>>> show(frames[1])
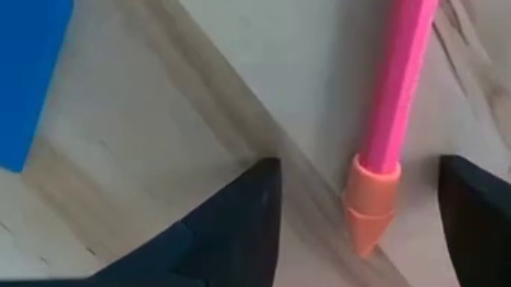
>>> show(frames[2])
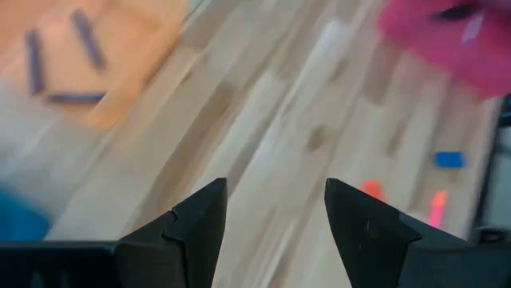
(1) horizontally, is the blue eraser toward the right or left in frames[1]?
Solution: Left
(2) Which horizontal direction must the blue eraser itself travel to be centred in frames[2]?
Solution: Left
